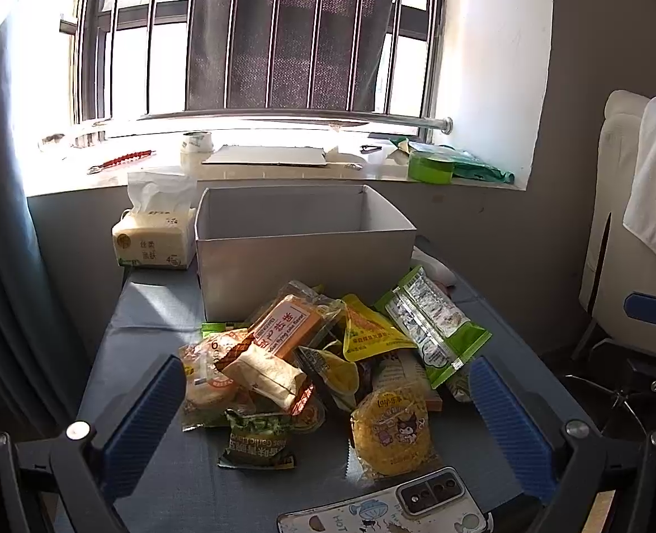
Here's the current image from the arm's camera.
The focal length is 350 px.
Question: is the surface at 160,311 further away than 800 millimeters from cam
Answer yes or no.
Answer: No

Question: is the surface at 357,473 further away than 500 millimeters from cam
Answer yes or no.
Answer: No

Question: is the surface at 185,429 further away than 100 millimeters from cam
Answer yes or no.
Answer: Yes

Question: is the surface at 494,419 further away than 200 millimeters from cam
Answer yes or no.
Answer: No

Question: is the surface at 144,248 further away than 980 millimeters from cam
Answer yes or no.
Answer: No

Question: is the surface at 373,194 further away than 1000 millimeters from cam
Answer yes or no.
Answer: No

